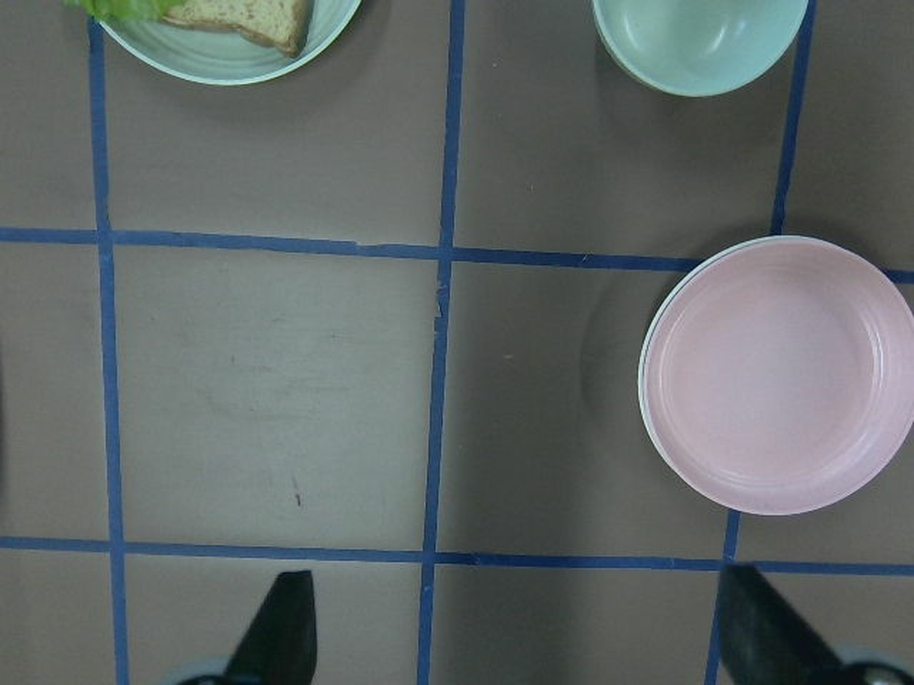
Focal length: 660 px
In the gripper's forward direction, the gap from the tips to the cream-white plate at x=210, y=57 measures 31 cm.
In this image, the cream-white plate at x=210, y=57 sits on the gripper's left.
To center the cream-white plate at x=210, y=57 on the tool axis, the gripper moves 18 cm to the left and 22 cm up.
